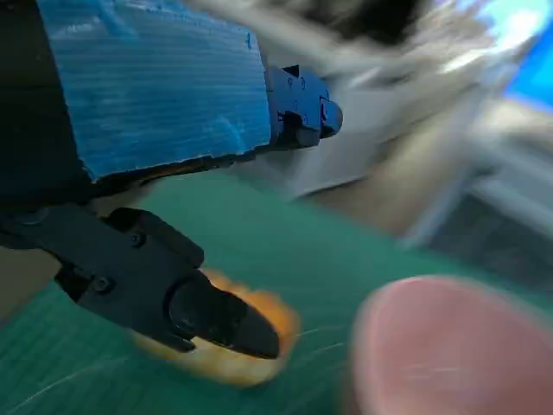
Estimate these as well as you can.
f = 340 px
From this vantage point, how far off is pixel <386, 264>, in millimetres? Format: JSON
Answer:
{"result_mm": 362}
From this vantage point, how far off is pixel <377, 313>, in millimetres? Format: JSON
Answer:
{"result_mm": 187}
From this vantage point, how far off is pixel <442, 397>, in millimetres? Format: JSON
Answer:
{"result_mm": 240}
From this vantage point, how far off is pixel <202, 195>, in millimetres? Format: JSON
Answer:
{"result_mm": 362}
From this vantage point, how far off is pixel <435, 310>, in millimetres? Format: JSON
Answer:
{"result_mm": 232}
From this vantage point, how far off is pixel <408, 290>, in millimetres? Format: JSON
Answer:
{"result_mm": 213}
